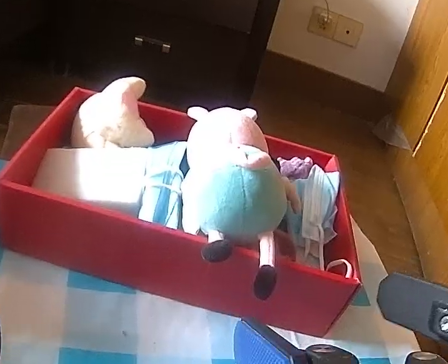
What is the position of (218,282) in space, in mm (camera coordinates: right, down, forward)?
(-3, 75, 348)

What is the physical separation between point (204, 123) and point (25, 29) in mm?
805

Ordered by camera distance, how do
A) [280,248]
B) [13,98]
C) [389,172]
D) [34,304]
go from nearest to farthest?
[34,304]
[280,248]
[13,98]
[389,172]

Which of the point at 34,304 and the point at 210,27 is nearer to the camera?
the point at 34,304

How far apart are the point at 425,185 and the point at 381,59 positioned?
22.57 inches

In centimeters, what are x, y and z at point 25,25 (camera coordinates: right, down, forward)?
(-44.9, -38.0, 98.8)

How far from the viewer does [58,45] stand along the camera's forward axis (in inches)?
45.63

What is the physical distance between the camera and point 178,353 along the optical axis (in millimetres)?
325

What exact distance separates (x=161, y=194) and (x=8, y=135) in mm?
258

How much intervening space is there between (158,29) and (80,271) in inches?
34.52

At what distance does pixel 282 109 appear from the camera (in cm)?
140.1

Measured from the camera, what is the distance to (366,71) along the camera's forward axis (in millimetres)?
1495

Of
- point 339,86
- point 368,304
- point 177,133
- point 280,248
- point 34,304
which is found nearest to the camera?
point 34,304

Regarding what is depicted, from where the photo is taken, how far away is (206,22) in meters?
1.09

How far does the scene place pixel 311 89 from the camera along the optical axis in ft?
5.01

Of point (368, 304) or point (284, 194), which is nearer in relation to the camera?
point (284, 194)

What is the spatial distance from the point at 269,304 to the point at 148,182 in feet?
0.45

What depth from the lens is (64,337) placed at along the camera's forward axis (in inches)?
12.02

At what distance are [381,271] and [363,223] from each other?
599mm

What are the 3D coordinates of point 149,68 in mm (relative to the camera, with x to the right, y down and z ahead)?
(-186, -293, 1175)

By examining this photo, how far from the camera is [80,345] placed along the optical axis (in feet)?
1.00

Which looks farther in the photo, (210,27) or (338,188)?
(210,27)

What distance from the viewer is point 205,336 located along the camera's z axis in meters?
0.34
